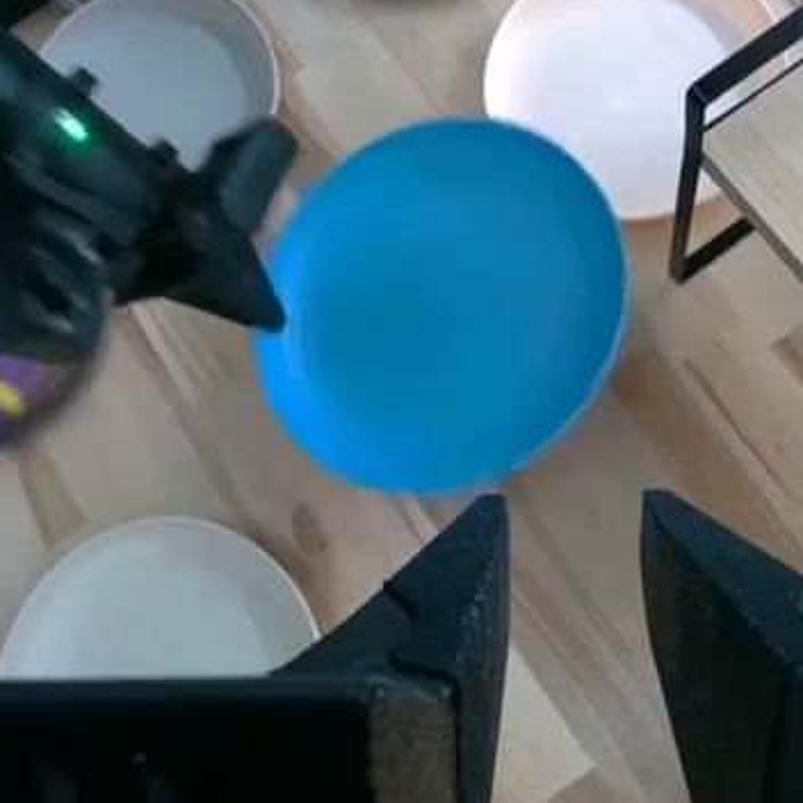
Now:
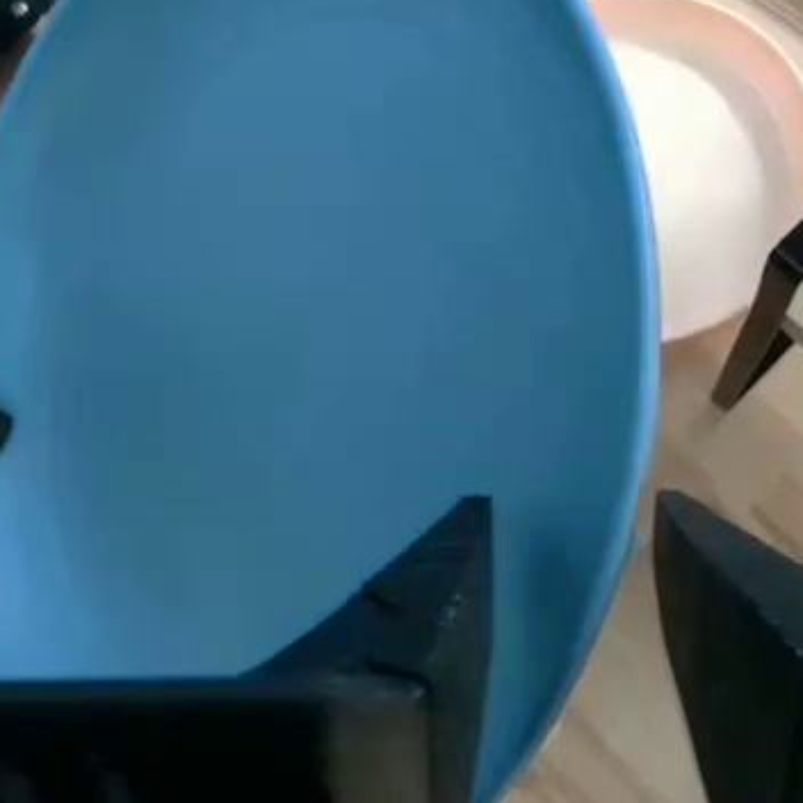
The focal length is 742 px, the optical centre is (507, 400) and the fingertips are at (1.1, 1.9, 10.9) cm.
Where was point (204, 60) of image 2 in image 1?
out of view
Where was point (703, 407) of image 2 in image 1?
[663, 281]
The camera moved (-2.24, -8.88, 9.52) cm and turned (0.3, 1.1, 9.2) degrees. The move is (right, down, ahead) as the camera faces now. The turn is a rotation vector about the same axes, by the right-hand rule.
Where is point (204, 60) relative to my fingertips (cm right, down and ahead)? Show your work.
Same point in image 1: out of view, so can't triangulate
Depth ~ 17.4 cm
Right of the camera ~ -7.2 cm
Down from the camera ~ -8.1 cm
From the fingertips = (right, down, depth) - fingertips = (-7.2, -8.1, 17.4) - (1.1, 1.9, 10.9) = (-8.3, -10.0, 6.5) cm
Would the fingertips close on that exact spot? no
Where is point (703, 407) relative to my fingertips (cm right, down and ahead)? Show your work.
Same point in image 1: (663, 281)
Lens distortion: small
With the camera's turn undone = (663, 281) rotated by (-0.3, -1.1, -9.2) degrees = (628, 263)
Shift in y = 263 - 407 = -144 px
Pixels from centre = 263 - 400 = -137 px
Depth = (focal length * move down - pixels from centre * move ahead) / shift = (742 * (-8.88) - (-137) * 9.52) / (-144) = (-6588.96 - (-1304.24)) / (-144) = -5284.72 / (-144) = 36.7 cm
Right of the camera = (x - centre x) * depth / focal length = (703 - 507) * 36.7 / 742 = 9.7 cm
Down from the camera = (y - centre y) * depth / focal length = (407 - 400) * 36.7 / 742 = 0.3 cm
From the fingertips = (right, down, depth) - fingertips = (9.7, 0.3, 36.7) - (1.1, 1.9, 10.9) = (8.6, -1.6, 25.8) cm
Would the fingertips close on that exact spot? no
